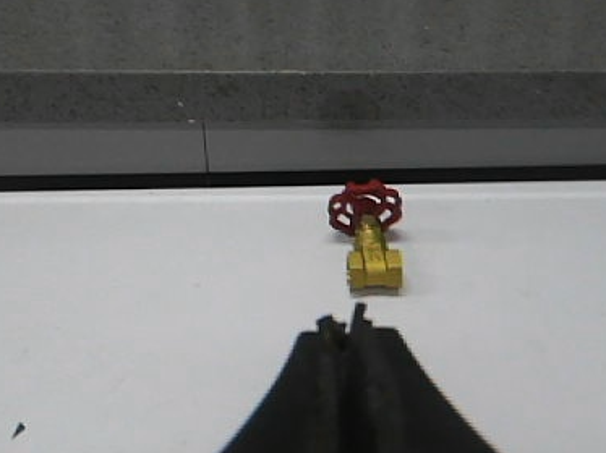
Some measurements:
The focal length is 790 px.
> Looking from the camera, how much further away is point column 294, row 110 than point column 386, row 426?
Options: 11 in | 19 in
19 in
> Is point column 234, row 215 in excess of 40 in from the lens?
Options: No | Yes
No
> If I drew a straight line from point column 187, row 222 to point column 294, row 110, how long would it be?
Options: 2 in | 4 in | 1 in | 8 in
4 in
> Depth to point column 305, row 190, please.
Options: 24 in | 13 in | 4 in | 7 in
24 in
